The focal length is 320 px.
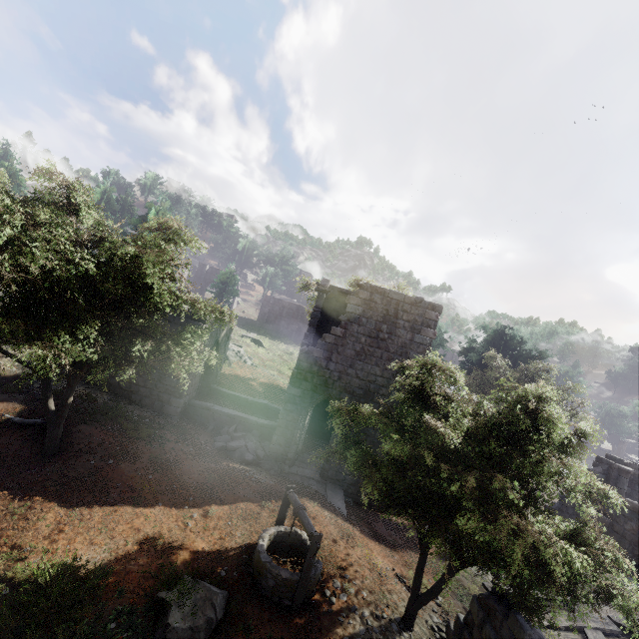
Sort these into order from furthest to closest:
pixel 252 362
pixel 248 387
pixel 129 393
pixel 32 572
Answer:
pixel 252 362 > pixel 248 387 > pixel 129 393 > pixel 32 572

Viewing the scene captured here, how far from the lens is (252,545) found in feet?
31.9

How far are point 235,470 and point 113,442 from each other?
182 inches

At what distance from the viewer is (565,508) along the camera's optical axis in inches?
771

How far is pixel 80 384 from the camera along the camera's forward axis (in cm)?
1473

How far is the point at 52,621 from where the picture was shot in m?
6.38

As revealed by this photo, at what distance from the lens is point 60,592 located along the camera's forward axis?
6.27 meters

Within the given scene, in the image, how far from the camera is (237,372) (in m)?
25.7

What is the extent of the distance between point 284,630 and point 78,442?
8.63 m

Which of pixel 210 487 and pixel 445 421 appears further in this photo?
pixel 210 487

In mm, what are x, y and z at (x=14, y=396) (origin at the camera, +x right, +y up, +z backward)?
(-11874, -3012, -12438)

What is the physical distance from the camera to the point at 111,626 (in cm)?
655

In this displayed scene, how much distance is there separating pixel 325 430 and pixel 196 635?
47.3 feet

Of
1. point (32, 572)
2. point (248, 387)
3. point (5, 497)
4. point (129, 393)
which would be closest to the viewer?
point (32, 572)

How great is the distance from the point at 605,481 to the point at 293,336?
38.2 metres

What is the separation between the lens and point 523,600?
283 inches

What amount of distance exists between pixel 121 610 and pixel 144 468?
15.1 feet

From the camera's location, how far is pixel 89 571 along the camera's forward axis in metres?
7.17

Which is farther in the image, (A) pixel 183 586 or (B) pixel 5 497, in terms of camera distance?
(B) pixel 5 497

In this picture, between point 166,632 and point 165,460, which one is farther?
point 165,460

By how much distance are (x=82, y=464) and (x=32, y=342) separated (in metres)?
4.83

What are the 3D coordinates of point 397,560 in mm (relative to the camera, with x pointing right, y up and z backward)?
(2948, -9068, -12016)

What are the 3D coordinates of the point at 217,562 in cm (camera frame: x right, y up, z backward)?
(-284, -674, -885)
